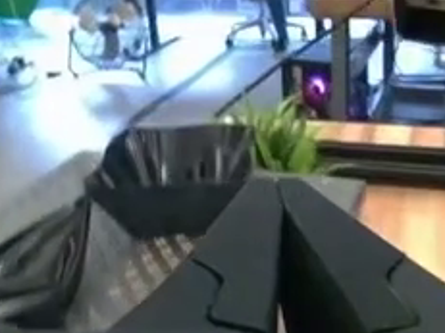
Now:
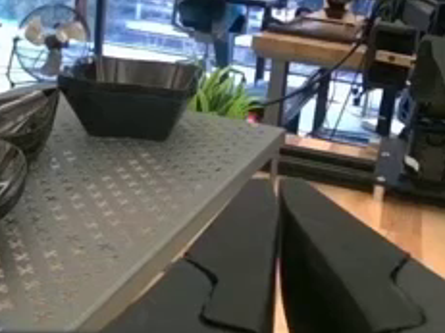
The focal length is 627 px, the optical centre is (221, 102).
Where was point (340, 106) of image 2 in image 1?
[408, 47]
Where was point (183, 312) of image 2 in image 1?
on the gripper
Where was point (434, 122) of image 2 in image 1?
out of view
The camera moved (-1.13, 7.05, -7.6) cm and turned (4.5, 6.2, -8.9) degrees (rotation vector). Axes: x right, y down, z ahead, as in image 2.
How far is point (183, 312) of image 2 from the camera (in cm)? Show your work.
Match in image 1: it moves with the camera, so can't triangulate
Depth by eye ≈ 6.1 cm
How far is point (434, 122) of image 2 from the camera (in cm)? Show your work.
Match in image 1: out of view, so can't triangulate
Depth by eye ≈ 71.6 cm
